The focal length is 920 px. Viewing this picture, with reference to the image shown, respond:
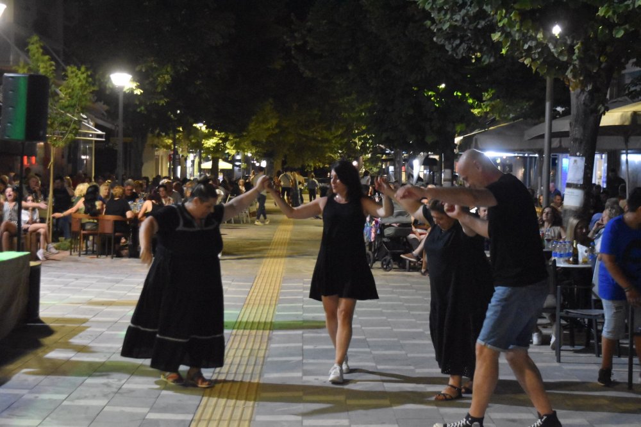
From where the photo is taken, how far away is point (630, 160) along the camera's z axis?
27.3m

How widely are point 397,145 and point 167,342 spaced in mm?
17255

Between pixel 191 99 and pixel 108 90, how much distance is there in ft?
17.3

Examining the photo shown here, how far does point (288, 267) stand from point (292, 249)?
12.8 ft

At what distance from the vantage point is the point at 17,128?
1002cm

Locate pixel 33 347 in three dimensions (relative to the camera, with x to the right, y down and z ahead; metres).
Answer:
(-2.73, 1.27, 8.77)

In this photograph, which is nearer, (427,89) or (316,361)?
(316,361)

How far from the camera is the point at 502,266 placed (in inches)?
226

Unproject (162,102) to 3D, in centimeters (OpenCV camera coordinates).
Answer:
(-505, -355, 2948)

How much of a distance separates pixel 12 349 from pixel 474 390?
15.5 feet

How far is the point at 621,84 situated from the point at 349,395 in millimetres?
23705

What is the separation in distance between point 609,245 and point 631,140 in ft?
33.7

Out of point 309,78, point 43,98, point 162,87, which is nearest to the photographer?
point 43,98

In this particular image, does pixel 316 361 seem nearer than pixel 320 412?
No

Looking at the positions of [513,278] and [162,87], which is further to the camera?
[162,87]

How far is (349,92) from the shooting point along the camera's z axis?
24.2m

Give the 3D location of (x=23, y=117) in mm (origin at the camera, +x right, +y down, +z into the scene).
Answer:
(-3228, -1041, 10023)

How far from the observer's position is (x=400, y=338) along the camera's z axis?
377 inches

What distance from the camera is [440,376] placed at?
786 centimetres

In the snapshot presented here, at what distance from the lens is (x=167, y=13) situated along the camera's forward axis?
2844 centimetres

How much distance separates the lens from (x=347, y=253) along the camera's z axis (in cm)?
764

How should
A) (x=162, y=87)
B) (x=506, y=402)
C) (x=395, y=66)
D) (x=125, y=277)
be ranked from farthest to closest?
(x=162, y=87), (x=395, y=66), (x=125, y=277), (x=506, y=402)

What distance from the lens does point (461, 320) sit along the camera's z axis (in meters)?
7.08
